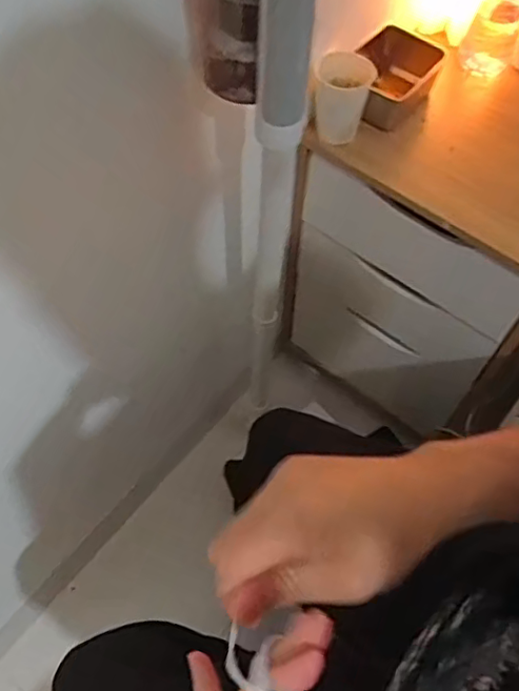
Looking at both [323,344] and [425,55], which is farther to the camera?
[323,344]

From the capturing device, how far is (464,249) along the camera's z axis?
31.52 inches

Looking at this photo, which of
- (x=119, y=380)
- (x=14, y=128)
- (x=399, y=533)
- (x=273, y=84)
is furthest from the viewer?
(x=119, y=380)

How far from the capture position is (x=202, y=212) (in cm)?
81.5

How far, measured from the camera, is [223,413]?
115.0cm

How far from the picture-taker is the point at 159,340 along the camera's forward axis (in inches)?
37.76

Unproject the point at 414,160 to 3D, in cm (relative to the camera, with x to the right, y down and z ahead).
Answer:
(19.9, -23.7, 81.4)

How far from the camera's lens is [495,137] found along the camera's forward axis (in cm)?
85.7

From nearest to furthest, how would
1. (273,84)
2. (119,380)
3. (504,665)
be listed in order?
(504,665), (273,84), (119,380)

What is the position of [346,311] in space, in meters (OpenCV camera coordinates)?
(0.150, -0.057, 1.080)

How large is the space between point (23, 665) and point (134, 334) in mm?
592

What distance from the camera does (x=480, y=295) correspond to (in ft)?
2.727

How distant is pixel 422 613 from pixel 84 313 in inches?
23.56

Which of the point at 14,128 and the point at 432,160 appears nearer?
the point at 14,128

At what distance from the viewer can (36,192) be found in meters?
0.766

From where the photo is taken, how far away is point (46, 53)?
63.1 centimetres

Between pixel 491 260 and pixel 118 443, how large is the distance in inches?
24.64

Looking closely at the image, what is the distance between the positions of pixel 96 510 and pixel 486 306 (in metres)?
0.679

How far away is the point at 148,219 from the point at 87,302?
156 mm

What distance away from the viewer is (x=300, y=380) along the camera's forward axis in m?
1.188

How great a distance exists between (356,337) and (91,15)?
0.668 meters

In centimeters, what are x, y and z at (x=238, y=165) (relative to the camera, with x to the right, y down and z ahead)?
(-2.4, -20.9, 74.9)
